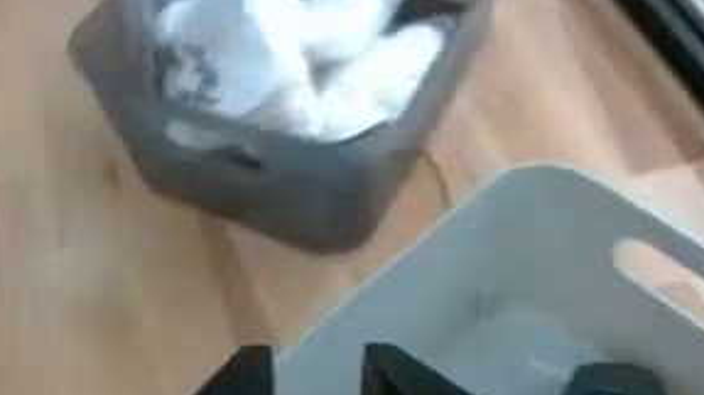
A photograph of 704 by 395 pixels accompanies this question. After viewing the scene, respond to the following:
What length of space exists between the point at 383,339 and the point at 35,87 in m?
0.27

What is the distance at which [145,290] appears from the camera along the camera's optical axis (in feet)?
1.14

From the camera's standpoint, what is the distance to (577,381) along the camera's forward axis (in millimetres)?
294

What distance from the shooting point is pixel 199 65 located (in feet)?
1.14

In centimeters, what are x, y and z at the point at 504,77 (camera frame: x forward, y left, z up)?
(42.1, -7.5, 6.0)

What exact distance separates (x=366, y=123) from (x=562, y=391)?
0.445 feet

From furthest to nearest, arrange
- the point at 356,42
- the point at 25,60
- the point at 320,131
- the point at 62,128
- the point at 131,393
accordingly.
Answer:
the point at 25,60, the point at 62,128, the point at 356,42, the point at 320,131, the point at 131,393

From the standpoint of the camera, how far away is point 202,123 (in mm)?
305

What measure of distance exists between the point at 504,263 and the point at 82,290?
0.18 metres

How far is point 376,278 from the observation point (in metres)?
0.25

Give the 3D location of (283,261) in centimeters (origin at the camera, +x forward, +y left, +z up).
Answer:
(35.4, 3.1, -2.8)

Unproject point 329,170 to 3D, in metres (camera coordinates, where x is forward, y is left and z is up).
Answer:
(0.307, 0.009, 0.010)

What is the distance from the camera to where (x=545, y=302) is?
0.32 meters

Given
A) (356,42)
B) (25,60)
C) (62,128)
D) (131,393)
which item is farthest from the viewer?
(25,60)

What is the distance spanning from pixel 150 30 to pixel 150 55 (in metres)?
0.01

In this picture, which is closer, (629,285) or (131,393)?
(629,285)

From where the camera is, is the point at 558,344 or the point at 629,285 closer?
the point at 629,285

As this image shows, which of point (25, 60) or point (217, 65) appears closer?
point (217, 65)

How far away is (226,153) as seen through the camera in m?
0.31

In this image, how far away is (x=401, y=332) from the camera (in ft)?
0.94

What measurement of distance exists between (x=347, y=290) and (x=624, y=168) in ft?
0.46

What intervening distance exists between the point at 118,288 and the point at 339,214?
0.345 feet

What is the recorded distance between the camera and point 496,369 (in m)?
0.32
